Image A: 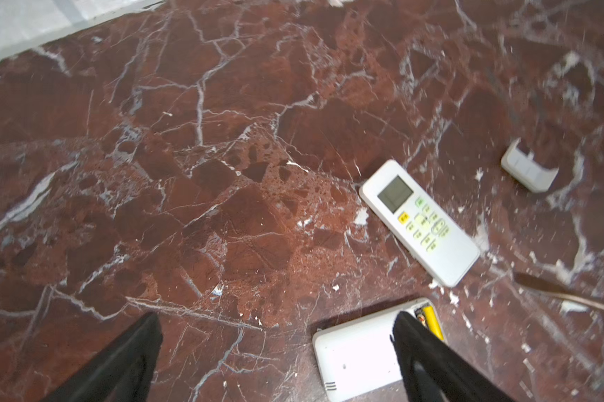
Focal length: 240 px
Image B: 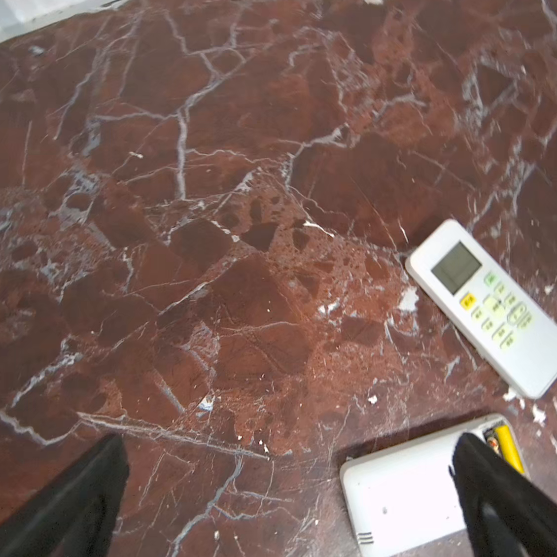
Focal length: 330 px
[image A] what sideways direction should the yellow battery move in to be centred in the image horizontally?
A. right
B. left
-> B
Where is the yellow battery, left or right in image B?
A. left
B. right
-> B
